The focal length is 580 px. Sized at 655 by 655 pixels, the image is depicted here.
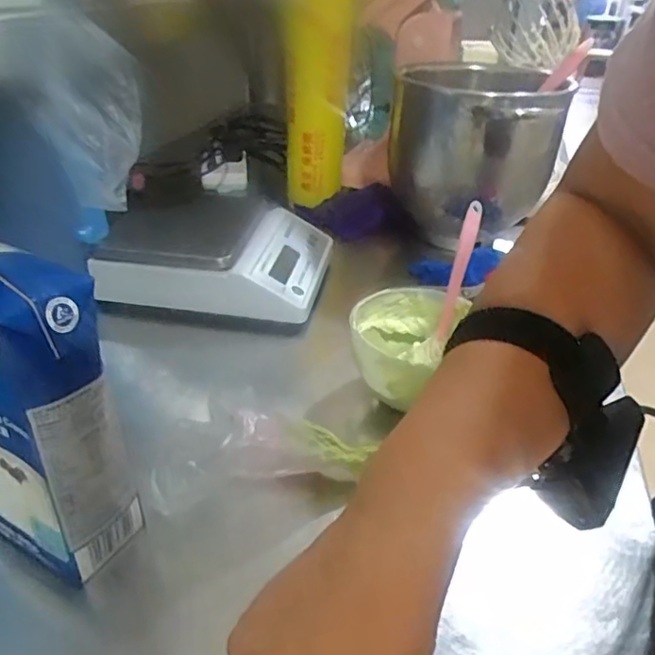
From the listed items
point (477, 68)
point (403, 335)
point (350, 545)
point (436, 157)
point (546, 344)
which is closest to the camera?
point (350, 545)

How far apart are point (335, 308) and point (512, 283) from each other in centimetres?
55.2

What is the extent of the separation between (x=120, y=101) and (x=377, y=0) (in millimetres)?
471

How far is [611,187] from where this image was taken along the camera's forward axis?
0.305m

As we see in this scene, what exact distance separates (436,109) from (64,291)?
52.3 cm

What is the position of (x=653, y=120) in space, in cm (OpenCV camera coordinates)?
(13.8, -8.8, 24.5)

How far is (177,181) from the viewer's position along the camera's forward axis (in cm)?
94.2

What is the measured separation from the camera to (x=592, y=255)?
0.272 m

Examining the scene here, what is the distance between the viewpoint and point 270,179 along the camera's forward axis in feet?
3.438

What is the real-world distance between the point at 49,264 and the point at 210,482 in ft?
0.613

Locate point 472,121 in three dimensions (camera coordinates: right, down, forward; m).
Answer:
(0.169, -0.240, 0.673)

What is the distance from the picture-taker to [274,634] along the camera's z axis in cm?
19.7

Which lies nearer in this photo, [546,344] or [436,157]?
[546,344]

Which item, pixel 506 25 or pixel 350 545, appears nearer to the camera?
pixel 350 545

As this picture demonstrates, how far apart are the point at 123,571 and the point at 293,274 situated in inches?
14.23

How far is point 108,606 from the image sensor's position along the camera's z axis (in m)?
0.361

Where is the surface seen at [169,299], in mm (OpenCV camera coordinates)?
(-171, -30, 625)

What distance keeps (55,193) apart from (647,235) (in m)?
0.503

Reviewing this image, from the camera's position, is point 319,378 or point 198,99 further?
point 198,99

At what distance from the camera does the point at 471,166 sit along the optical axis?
72.2cm

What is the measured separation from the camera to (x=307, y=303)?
624 millimetres

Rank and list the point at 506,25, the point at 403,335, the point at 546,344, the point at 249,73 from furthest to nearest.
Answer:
1. the point at 249,73
2. the point at 506,25
3. the point at 403,335
4. the point at 546,344

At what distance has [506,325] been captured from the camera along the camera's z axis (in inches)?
10.42
